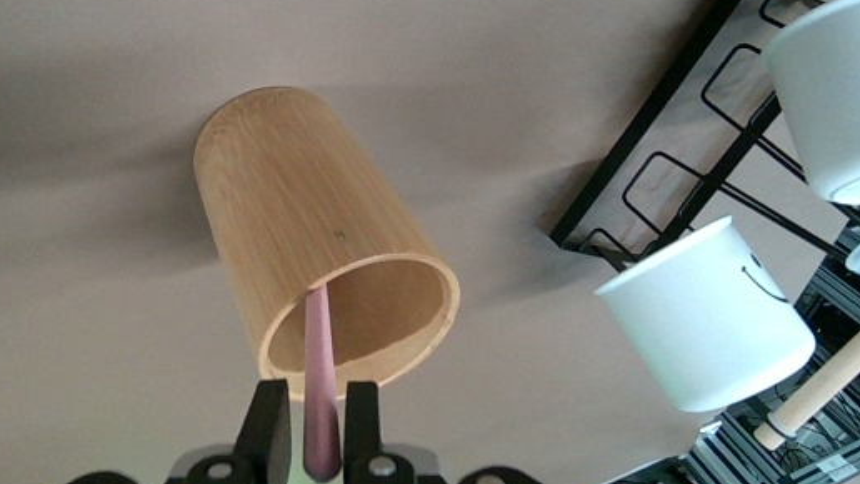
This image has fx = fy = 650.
Q1. How wide do my fingers need to spread to hold the brown cylinder? A rough figure will do.
A1. 0.08 m.

Q2. The brown cylinder at [320, 234] from the chopstick at [320, 384], distance? A rough figure will do.
A2. 0.07 m.

Q3. What would a ruler say the brown cylinder is, lengthwise? A rough figure will do.
A3. 0.14 m.

Q4. What depth would a depth sensor at the camera report for the brown cylinder? A rough figure will do.
A4. 0.23 m.

Q5. Let me know the depth of the chopstick. A rough figure will do.
A5. 0.17 m.

